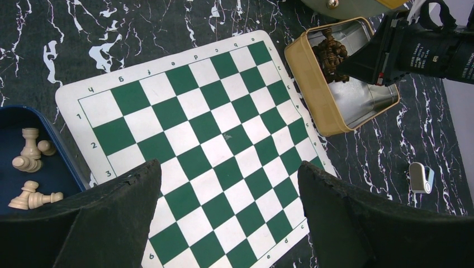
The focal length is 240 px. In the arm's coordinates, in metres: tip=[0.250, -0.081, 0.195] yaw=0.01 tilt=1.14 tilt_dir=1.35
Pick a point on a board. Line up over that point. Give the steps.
Board: pixel (199, 109)
Where the gripper would land: (167, 176)
Error right in the image ≈ 0.039 m
Error up in the image ≈ 0.096 m
Image right, in the arm's axes = (cos(yaw), sin(yaw)) = (cos(0.01), sin(0.01)) = (1.000, 0.010)
Image up, in the arm's axes = (-sin(yaw), cos(yaw)) = (-0.010, 1.000)
Move = error right × image right + error up × image up = 0.039 × (1.000, 0.010) + 0.096 × (-0.010, 1.000) = (0.038, 0.096) m
Goal = tip + move = (0.250, -0.081) + (0.038, 0.096) = (0.288, 0.015) m
Length of the move = √(0.038² + 0.096²) = 0.103 m
Lined up to begin with (within 0.02 m)? 0.103 ≥ 0.02, so no
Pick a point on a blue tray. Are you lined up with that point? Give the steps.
Blue tray: pixel (58, 177)
Where the gripper would land: (167, 176)
Error right in the image ≈ -0.117 m
Error up in the image ≈ -0.003 m
Image right, in the arm's axes = (cos(yaw), sin(yaw)) = (cos(0.01), sin(0.01)) = (1.000, 0.010)
Image up, in the arm's axes = (-sin(yaw), cos(yaw)) = (-0.010, 1.000)
Move = error right × image right + error up × image up = -0.117 × (1.000, 0.010) + (-0.003) × (-0.010, 1.000) = (-0.117, -0.004) m
Goal = tip + move = (0.250, -0.081) + (-0.117, -0.004) = (0.133, -0.085) m
Length of the move = √((-0.117)² + (-0.004)²) = 0.117 m
Lined up (within 0.02 m)? 0.117 ≥ 0.02, so no
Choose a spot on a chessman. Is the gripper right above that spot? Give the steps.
Chessman: pixel (27, 163)
Where the gripper would land: (167, 176)
Error right in the image ≈ -0.139 m
Error up in the image ≈ 0.008 m
Image right, in the arm's axes = (cos(yaw), sin(yaw)) = (cos(0.01), sin(0.01)) = (1.000, 0.010)
Image up, in the arm's axes = (-sin(yaw), cos(yaw)) = (-0.010, 1.000)
Move = error right × image right + error up × image up = -0.139 × (1.000, 0.010) + 0.008 × (-0.010, 1.000) = (-0.139, 0.007) m
Goal = tip + move = (0.250, -0.081) + (-0.139, 0.007) = (0.111, -0.074) m
Length of the move = √((-0.139)² + 0.007²) = 0.139 m
Lined up (within 0.02 m)? 0.139 ≥ 0.02, so no
